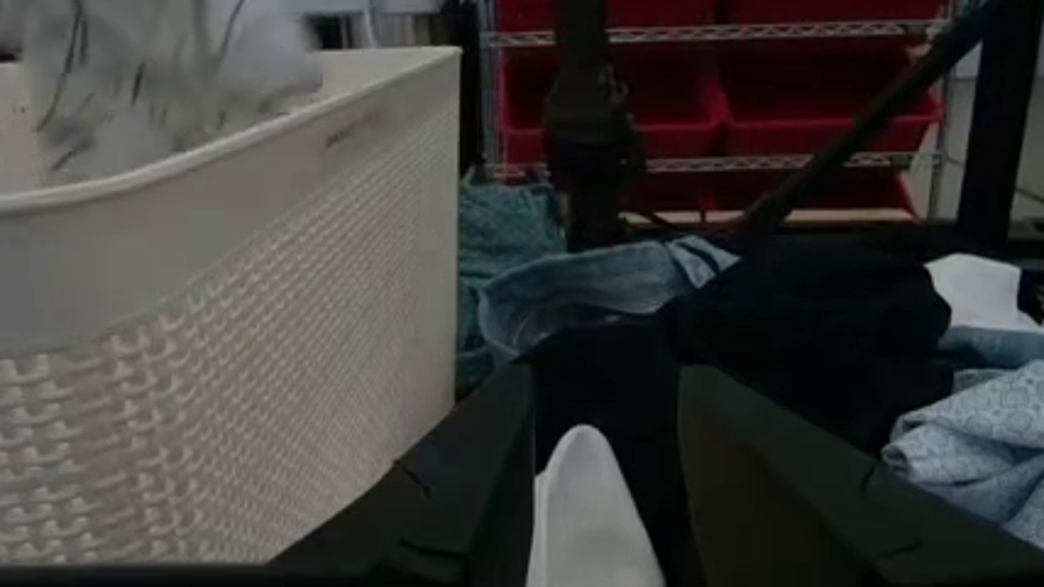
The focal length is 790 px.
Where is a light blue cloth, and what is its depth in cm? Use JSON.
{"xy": [556, 294], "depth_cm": 47.9}
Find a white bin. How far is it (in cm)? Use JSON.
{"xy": [106, 370], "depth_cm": 14.2}
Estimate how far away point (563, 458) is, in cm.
26.9
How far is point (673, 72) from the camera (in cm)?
203.9
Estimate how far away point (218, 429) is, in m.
0.17
